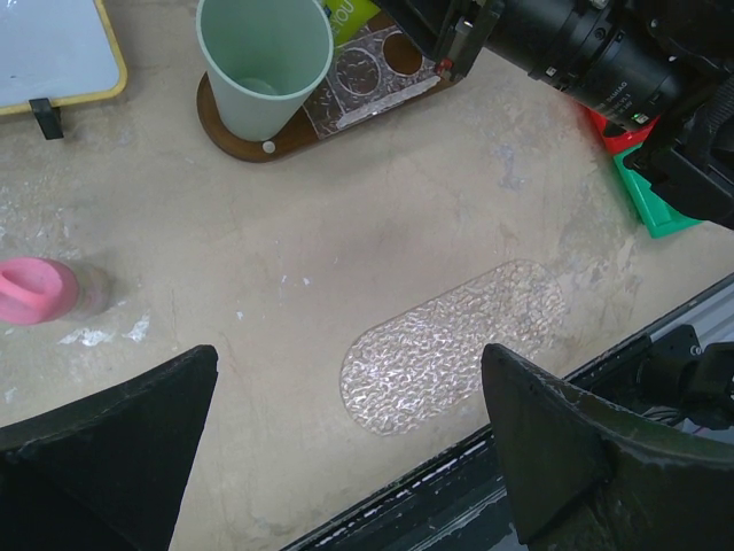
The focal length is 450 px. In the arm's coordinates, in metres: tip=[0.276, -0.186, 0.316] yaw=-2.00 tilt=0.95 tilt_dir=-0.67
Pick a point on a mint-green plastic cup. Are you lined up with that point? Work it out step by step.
Mint-green plastic cup: pixel (268, 48)
Spot straight below the gripper: (263, 329)
Offset right in the image ≈ -0.009 m
Offset up in the image ≈ 0.229 m
Image right, in the arm's axes = (cos(yaw), sin(yaw)) = (cos(-2.00), sin(-2.00)) = (-0.416, -0.909)
Image up, in the arm's axes = (-sin(yaw), cos(yaw)) = (0.909, -0.416)
Move = offset right × image right + offset up × image up = -0.009 × (-0.416, -0.909) + 0.229 × (0.909, -0.416) = (0.212, -0.087) m
Target = tip + move = (0.276, -0.186) + (0.212, -0.087) = (0.488, -0.273) m
Length of the move = √(0.212² + (-0.087)²) = 0.229 m
Lined up (within 0.02 m)? 0.229 ≥ 0.02, so no
